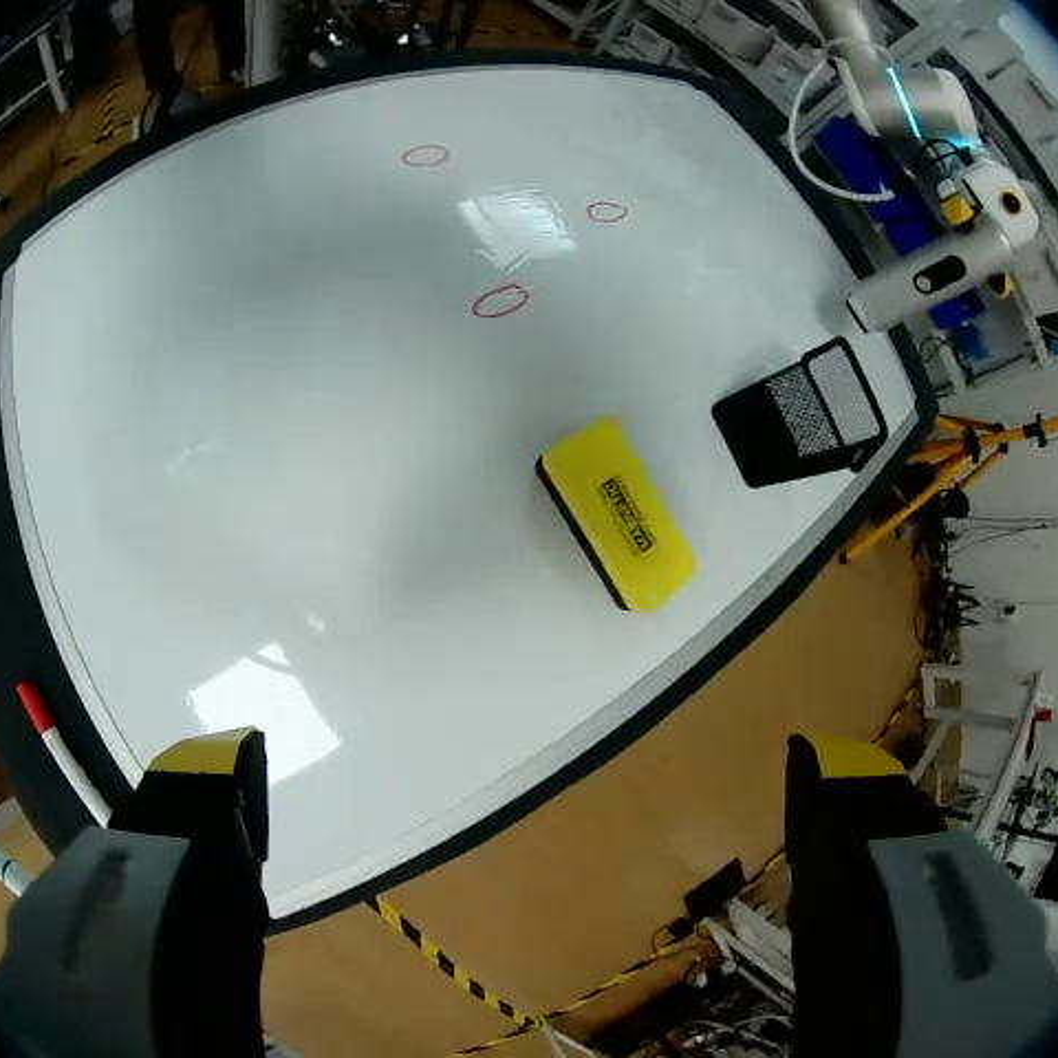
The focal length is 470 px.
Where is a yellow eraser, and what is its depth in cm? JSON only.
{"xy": [596, 479], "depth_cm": 25.5}
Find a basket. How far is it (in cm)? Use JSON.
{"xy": [807, 419], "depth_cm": 24.8}
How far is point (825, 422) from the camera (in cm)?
23.5
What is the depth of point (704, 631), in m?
0.302
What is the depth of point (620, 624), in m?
0.281
